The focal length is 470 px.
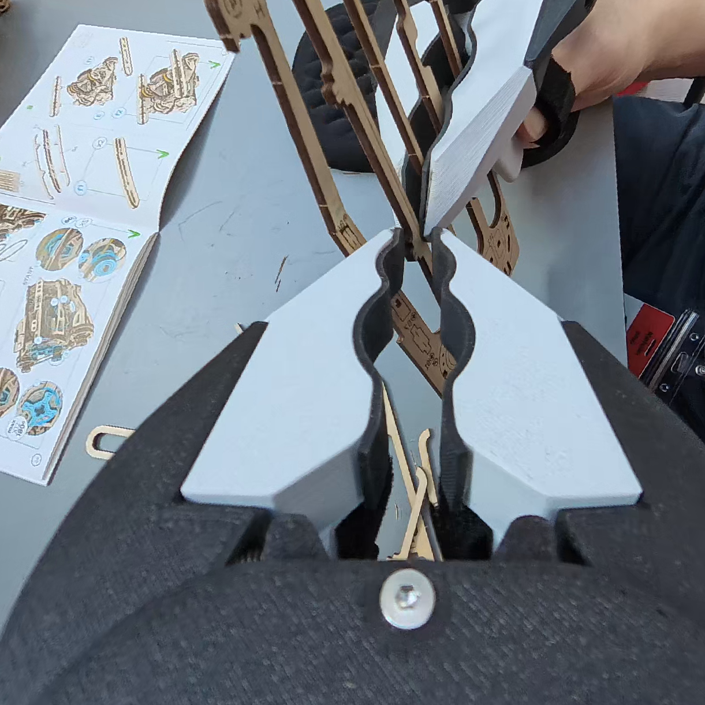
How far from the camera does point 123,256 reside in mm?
303

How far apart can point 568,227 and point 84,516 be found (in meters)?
0.249

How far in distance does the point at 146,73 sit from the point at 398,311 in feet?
1.015

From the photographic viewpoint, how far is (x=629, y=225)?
1.136 ft

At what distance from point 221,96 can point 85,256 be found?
13.7cm

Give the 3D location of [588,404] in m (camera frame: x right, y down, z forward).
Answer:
(0.039, 0.008, 0.074)

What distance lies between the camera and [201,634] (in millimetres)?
56

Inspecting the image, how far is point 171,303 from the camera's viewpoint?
0.299 m

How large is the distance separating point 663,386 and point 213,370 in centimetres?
33.0

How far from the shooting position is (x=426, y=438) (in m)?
0.243

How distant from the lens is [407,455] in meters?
0.250

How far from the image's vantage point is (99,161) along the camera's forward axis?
31.8 cm

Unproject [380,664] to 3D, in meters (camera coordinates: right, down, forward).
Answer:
(0.003, 0.030, 0.051)

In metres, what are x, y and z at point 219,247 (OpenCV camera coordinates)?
(-0.080, -0.068, 0.297)

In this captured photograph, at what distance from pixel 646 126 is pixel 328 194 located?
376 millimetres

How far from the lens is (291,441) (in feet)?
0.253

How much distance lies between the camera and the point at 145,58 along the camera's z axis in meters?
0.335
